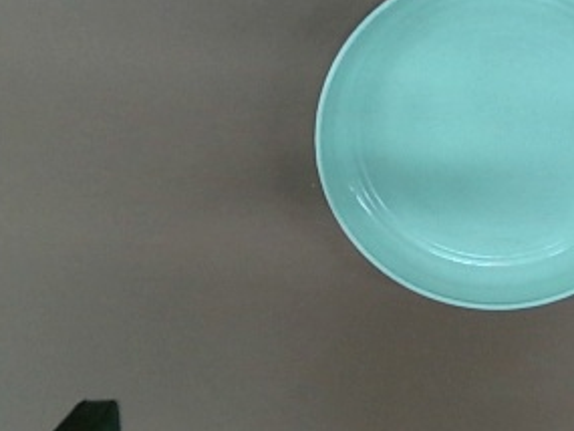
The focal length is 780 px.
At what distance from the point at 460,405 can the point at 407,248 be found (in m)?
0.124

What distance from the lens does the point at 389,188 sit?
0.450 meters

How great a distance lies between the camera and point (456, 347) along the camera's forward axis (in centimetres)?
49.3

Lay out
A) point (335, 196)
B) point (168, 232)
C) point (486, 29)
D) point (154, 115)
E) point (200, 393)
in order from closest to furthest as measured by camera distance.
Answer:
point (486, 29), point (335, 196), point (154, 115), point (168, 232), point (200, 393)

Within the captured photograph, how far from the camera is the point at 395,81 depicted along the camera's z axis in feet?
1.390

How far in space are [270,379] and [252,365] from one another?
0.015 metres

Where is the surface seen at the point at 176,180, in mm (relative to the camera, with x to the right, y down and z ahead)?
(-65, -22, 483)

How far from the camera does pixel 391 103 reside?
16.96 inches

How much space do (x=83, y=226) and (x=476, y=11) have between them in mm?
274

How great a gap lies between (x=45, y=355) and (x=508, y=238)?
31.3cm

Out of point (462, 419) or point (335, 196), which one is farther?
point (462, 419)

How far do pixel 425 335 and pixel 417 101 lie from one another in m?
0.154

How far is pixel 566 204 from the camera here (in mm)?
434

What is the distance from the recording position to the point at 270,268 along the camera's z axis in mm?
495

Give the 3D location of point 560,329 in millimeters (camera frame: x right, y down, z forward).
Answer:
(169, 71, 474)

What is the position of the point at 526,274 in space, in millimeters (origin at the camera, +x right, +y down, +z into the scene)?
(140, 35, 448)

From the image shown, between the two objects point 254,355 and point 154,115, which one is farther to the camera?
point 254,355

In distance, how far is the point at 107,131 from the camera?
479mm

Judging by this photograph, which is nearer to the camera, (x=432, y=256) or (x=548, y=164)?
(x=548, y=164)

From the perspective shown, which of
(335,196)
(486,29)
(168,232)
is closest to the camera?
(486,29)

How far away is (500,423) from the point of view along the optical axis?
1.673 ft

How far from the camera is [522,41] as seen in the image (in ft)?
1.318

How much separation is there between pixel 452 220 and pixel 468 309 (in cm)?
6.3
